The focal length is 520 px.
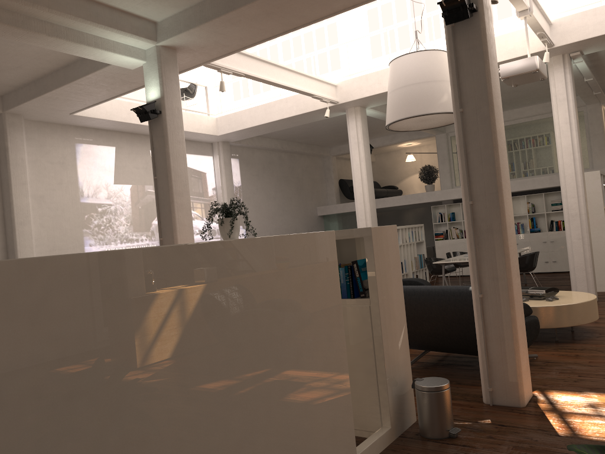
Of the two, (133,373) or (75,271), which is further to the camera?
(133,373)

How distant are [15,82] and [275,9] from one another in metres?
5.80

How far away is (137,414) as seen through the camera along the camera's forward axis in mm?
2525

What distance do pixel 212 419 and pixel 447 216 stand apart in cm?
1615

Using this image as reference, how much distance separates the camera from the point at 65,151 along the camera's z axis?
12085mm

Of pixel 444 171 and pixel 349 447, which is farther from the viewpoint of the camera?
pixel 444 171

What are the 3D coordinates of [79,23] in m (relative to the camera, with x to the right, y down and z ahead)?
(-2.97, -2.70, 6.98)

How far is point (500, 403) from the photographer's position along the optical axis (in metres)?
5.27

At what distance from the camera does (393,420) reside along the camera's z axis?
469 cm

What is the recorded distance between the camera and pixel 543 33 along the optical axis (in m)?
9.12

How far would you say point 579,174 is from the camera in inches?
410

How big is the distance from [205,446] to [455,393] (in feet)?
12.2

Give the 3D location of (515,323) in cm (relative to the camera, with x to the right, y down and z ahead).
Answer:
(211, 95, 518)

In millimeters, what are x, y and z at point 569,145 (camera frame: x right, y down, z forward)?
(5328, -1631, 10442)

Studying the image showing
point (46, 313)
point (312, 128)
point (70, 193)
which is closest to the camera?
point (46, 313)

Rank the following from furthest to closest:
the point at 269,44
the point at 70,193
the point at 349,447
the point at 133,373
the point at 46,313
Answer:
the point at 269,44 > the point at 70,193 > the point at 349,447 > the point at 133,373 > the point at 46,313

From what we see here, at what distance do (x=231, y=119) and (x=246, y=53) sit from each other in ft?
15.8

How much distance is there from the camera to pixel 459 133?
5383mm

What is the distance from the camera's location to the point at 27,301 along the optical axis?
84.5 inches

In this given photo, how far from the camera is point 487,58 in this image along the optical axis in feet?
17.1

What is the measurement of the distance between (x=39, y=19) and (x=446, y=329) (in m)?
6.44

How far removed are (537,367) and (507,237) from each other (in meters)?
2.23

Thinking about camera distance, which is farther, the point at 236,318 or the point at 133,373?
the point at 236,318
